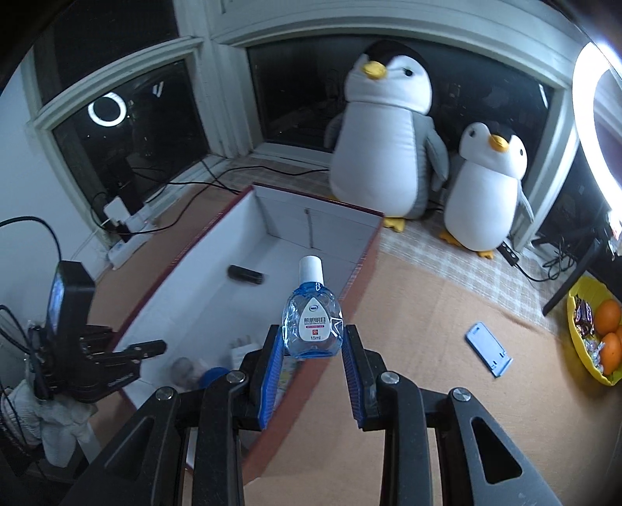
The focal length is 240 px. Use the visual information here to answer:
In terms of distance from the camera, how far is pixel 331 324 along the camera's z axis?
0.377 feet

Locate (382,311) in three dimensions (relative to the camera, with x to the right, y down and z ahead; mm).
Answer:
(91, 53, 297)

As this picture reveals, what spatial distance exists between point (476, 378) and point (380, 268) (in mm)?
207

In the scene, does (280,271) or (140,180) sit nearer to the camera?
(280,271)

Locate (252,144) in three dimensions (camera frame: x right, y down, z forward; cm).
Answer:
(-16.6, -35.1, 58.8)

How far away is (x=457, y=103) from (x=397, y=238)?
0.891ft

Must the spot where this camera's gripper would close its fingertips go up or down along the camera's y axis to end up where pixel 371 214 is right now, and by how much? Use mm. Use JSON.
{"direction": "up", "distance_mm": 100}

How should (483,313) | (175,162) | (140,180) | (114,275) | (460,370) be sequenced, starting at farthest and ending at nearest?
(175,162) → (140,180) → (114,275) → (483,313) → (460,370)

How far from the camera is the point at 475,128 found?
0.231 m

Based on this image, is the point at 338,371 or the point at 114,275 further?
the point at 114,275

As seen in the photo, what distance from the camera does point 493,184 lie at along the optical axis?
247mm

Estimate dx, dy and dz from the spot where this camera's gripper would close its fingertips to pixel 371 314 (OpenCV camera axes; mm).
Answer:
(75, 20, 166)

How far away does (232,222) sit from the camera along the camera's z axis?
0.309 meters

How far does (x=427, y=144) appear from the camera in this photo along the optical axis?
288 millimetres

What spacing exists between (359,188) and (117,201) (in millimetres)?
479

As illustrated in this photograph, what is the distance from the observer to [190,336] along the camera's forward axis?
0.954ft

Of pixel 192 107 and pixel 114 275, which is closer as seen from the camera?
pixel 114 275

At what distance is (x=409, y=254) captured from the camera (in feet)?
1.150

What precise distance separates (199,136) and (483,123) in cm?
65.1

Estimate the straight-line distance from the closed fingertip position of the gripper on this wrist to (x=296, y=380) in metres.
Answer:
0.052

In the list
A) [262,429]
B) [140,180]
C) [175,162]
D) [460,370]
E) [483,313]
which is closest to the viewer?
[262,429]

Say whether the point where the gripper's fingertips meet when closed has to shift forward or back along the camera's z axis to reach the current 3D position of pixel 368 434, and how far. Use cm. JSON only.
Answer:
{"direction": "forward", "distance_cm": 7.9}

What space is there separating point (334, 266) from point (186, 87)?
0.581 metres

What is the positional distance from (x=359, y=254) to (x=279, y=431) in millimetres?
241

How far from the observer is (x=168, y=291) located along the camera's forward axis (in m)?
0.244

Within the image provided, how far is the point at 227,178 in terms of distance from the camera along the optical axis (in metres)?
0.539

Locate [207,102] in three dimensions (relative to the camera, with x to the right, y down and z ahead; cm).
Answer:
(-26.8, -42.7, 46.0)
